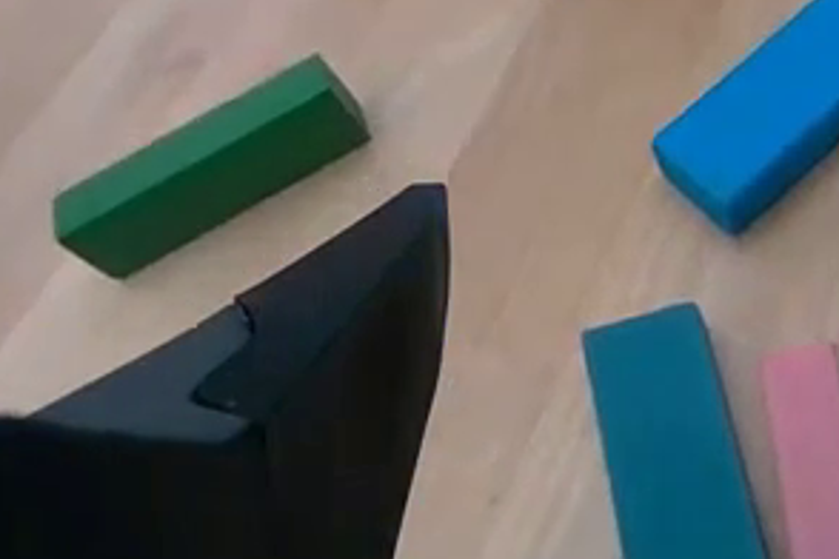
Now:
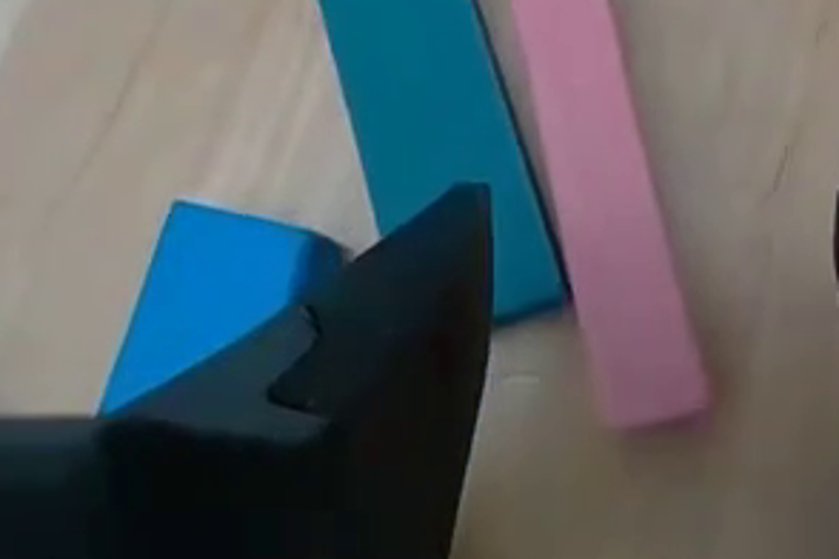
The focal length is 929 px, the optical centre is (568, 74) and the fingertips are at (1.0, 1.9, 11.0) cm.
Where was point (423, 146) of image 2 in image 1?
[677, 533]
